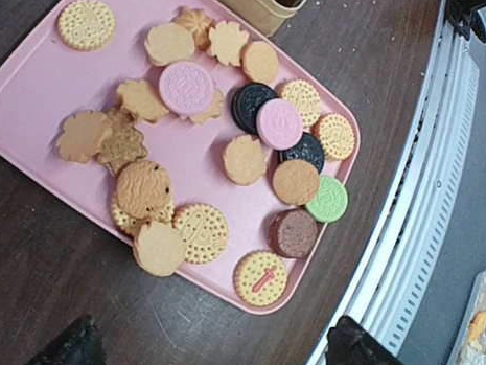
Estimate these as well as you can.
Input: Need to align with the pink tray located at <26, 103>: what's my horizontal and vertical correction?
Options: 14.7 centimetres left / 2.2 centimetres up | 14.7 centimetres right / 2.2 centimetres up | 14.7 centimetres left / 2.2 centimetres down | 14.7 centimetres right / 2.2 centimetres down
Output: 14.7 centimetres left / 2.2 centimetres up
Input: Tell me how far into the scene the pink tray located at <26, 103> sits, measured from the camera.
Options: 24.6 centimetres | 49.5 centimetres | 34.9 centimetres | 17.4 centimetres
Output: 24.6 centimetres
